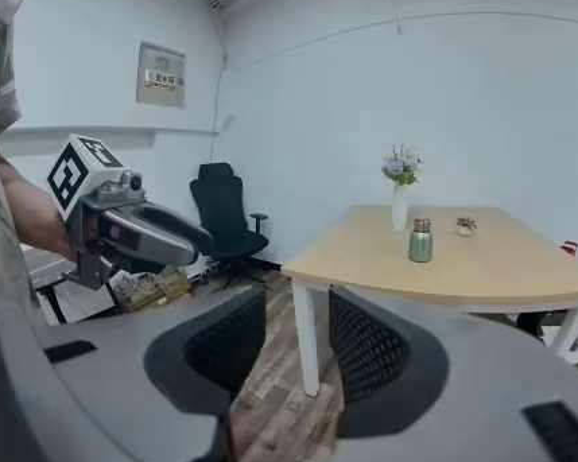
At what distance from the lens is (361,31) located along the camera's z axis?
1.064 metres

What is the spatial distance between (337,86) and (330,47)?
1.205 feet

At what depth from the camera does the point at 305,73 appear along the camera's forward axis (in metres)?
1.414

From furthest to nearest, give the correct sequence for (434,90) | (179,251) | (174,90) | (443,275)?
1. (174,90)
2. (434,90)
3. (443,275)
4. (179,251)

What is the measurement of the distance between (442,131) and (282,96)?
1366 mm

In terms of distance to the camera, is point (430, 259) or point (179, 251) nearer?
point (179, 251)

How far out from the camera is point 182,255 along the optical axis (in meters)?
0.181

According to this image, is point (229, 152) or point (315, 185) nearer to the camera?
point (315, 185)

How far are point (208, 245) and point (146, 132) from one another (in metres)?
1.854

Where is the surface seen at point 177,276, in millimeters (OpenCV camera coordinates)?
(-977, 426, 1706)

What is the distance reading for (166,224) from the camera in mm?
255

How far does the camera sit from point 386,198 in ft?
4.714

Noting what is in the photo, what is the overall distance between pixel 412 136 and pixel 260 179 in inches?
55.81

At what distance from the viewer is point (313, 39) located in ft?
4.160

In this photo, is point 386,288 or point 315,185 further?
point 315,185

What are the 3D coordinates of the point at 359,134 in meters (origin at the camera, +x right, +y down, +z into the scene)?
(0.537, -0.728, 1.381)

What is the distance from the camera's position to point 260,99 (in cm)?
169.9

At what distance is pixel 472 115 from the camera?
93.4 cm

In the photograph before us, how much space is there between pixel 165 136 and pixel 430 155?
2.203 metres

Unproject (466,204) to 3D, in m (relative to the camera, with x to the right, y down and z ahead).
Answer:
(1.248, -0.138, 1.145)

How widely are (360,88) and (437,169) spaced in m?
0.837

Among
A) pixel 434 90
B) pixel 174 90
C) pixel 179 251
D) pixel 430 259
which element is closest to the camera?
pixel 179 251

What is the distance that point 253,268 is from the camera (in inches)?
91.98
